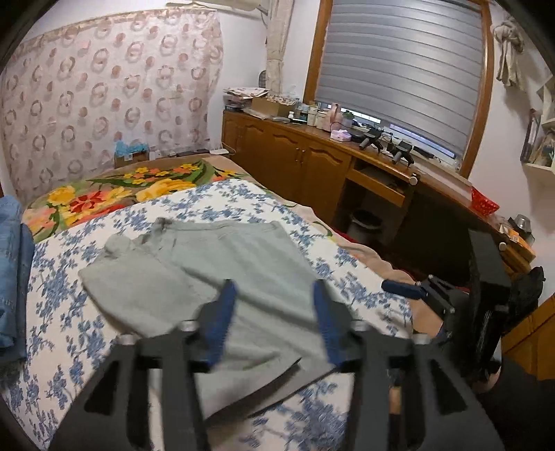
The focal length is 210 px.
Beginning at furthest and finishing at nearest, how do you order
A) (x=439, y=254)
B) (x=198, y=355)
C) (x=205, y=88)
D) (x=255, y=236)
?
(x=205, y=88) → (x=439, y=254) → (x=255, y=236) → (x=198, y=355)

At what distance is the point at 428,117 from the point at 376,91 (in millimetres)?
456

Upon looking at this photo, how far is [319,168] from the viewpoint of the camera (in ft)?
4.458

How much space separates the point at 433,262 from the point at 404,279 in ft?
0.562

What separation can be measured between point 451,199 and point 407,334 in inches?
21.26

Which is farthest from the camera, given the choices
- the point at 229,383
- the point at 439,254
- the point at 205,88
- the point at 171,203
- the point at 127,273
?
the point at 205,88

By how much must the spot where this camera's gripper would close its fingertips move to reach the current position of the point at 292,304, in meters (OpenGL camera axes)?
(0.021, -0.056, -0.118)

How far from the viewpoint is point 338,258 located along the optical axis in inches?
13.13

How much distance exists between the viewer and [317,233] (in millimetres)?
376

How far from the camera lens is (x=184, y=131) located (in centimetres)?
176.9

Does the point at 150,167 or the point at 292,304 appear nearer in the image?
the point at 292,304

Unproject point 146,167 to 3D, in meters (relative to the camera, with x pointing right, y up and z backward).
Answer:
(-0.813, 0.398, -1.122)

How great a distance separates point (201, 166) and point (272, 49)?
145.8cm

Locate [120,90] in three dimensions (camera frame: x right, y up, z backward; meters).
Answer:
(-1.323, 1.190, -1.142)

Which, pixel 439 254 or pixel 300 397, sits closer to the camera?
pixel 300 397

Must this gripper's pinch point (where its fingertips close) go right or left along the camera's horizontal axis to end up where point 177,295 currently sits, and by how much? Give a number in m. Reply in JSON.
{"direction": "left", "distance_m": 0.112}

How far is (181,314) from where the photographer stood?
0.669ft

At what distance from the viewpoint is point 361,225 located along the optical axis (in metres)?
1.428

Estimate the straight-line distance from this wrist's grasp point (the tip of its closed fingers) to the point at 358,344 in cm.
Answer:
7.1

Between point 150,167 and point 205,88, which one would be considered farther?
point 205,88

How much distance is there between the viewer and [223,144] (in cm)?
217.6

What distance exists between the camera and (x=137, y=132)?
148.3cm

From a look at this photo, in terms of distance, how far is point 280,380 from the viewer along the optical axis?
17.1 centimetres

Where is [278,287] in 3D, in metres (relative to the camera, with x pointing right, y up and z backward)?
(0.003, -0.074, -0.268)

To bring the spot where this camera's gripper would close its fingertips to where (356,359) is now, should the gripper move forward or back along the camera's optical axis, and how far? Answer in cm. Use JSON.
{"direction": "back", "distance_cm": 7.0}

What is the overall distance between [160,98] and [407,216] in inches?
80.65

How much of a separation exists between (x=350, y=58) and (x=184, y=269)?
75.69 inches
